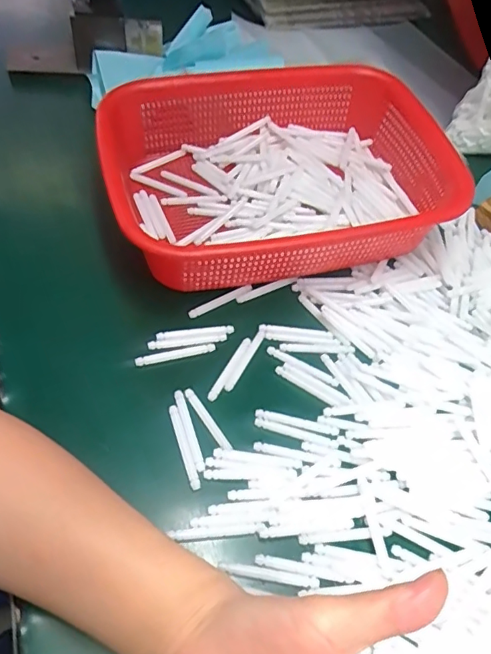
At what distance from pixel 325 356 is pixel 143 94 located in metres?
0.278

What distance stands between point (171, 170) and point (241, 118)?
3.35 inches

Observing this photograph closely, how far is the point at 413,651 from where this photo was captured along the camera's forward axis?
276 millimetres

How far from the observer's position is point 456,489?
13.14 inches

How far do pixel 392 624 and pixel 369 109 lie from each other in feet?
1.444

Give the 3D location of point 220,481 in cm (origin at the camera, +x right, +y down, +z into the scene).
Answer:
(-1.6, 9.9, 32.5)

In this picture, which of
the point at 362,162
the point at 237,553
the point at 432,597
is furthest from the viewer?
the point at 362,162

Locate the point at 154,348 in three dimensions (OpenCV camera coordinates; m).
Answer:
(-0.068, 0.016, 0.377)

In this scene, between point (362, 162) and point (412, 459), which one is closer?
point (412, 459)

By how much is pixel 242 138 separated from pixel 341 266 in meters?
0.162

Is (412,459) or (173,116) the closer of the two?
(412,459)

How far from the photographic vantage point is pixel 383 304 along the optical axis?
1.369ft

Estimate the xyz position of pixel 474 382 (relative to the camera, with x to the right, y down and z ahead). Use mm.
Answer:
(170, 41, 375)

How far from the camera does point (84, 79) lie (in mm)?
567

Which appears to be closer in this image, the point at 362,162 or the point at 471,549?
the point at 471,549

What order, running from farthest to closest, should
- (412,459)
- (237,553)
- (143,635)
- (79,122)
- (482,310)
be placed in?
(79,122), (482,310), (412,459), (237,553), (143,635)

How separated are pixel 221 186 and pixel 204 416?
21.5cm

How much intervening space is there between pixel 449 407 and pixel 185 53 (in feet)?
1.443

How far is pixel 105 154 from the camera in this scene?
1.343ft

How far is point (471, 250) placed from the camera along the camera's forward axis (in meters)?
0.463

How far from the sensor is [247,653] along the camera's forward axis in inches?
8.46

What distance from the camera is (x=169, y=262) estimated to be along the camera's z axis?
355 millimetres

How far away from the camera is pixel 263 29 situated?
0.658 metres
